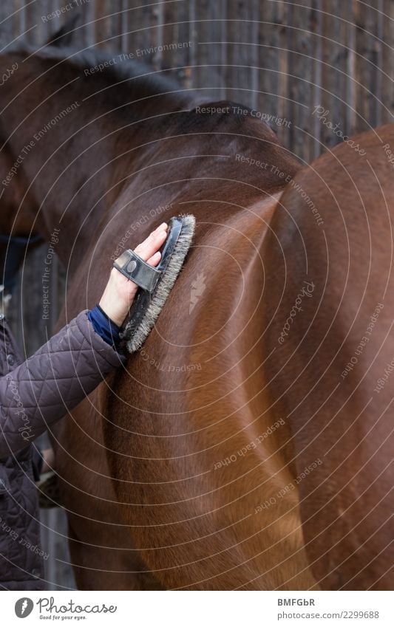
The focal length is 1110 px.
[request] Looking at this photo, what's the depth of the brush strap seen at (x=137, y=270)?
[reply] 1.53 metres
